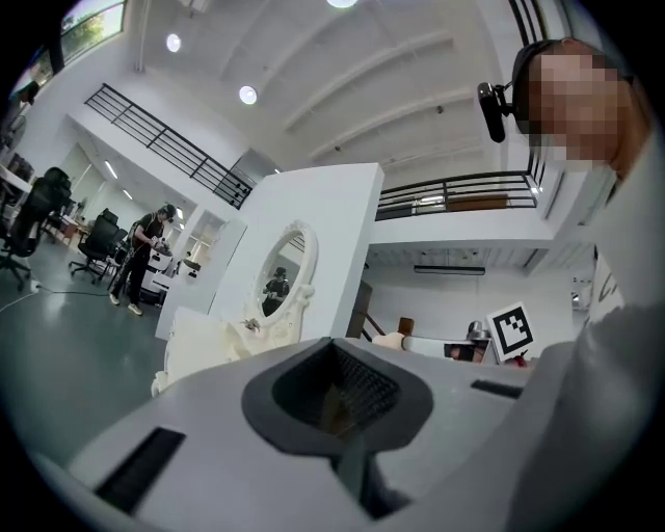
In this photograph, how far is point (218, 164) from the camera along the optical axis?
10.659ft

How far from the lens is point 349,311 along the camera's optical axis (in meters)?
0.655

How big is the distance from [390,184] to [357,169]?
15.434 feet

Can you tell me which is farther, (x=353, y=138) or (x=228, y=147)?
(x=353, y=138)

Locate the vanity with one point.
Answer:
(198, 348)

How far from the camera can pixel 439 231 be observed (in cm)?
211.7

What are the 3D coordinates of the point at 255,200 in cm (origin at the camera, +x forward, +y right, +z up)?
(286.3, -151.7, 127.1)

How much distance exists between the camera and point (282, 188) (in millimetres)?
1965

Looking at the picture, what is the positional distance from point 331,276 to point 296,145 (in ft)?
19.421

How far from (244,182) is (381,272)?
4.595 meters

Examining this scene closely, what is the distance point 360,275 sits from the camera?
71.4 centimetres

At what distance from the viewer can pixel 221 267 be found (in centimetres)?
192.1

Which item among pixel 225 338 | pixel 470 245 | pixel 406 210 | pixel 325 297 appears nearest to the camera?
pixel 325 297

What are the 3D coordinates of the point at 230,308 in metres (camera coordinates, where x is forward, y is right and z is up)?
(1.327, -0.963, -0.438)

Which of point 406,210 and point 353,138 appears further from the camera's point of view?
point 353,138

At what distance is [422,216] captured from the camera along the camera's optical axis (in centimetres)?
236.9

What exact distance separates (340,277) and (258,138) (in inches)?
218.36

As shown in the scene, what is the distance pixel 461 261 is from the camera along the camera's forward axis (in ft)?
7.839
